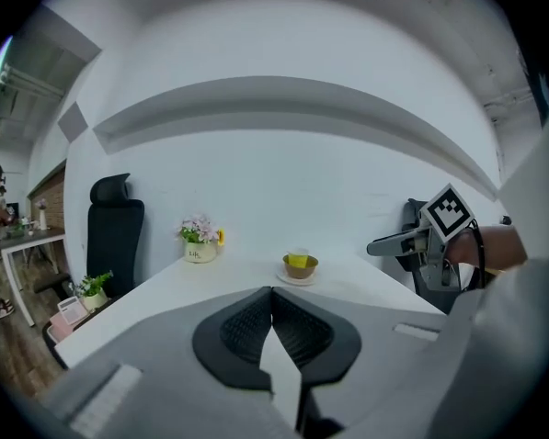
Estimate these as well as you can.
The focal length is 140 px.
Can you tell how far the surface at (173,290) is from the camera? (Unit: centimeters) 29.9 cm.
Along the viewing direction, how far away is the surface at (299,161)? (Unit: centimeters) 57.8 cm.
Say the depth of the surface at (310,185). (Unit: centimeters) 59.0 cm.
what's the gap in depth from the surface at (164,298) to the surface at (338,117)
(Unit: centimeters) 30.0 cm.
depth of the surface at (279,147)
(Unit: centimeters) 56.9 cm.
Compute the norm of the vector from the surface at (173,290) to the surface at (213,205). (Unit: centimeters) 38.2 cm.
